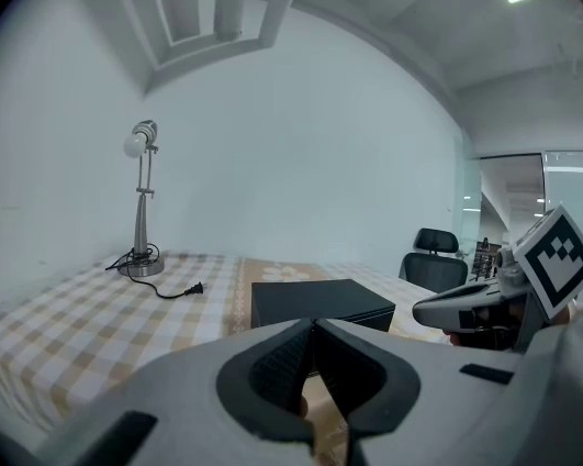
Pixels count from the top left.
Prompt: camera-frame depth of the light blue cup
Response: not in this picture

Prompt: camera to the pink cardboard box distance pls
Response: not in view

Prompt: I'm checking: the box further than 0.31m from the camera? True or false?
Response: false

